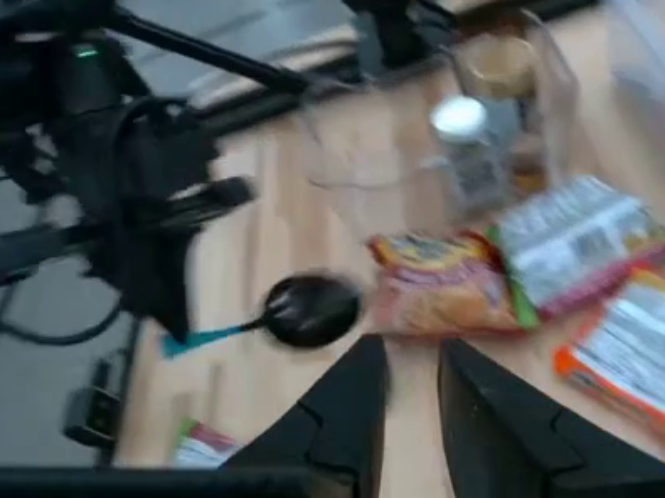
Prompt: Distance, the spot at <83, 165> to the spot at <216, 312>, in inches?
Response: 11.6 in

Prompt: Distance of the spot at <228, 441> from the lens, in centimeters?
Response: 49.2 cm

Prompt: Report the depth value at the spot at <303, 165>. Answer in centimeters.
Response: 71.2 cm

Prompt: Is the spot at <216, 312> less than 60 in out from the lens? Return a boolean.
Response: True

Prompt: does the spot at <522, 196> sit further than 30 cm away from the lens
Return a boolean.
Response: True

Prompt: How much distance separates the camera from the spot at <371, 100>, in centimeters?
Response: 73.6 cm

